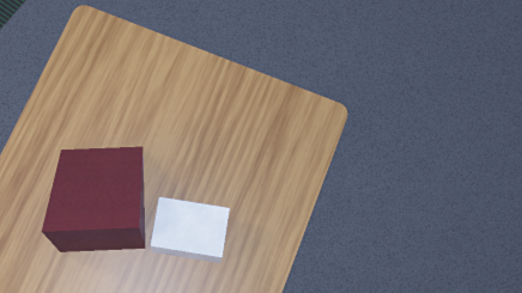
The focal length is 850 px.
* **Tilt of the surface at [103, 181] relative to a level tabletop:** 47 degrees
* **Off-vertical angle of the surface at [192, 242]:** 90 degrees
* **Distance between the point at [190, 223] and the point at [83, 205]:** 5 in
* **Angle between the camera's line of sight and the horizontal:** 73 degrees
